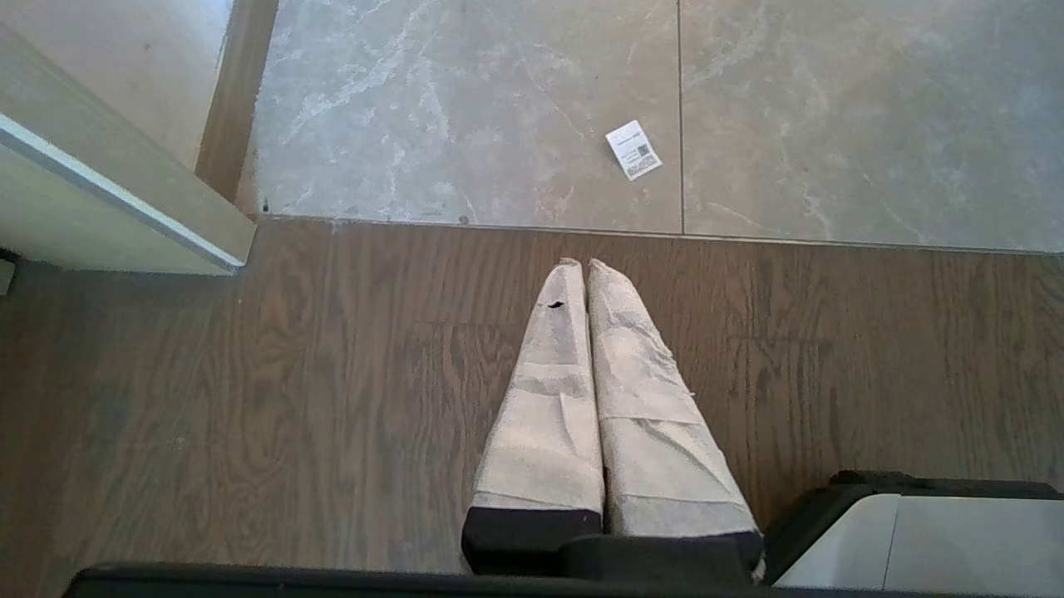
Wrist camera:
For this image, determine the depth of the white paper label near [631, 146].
Maybe 733 mm.

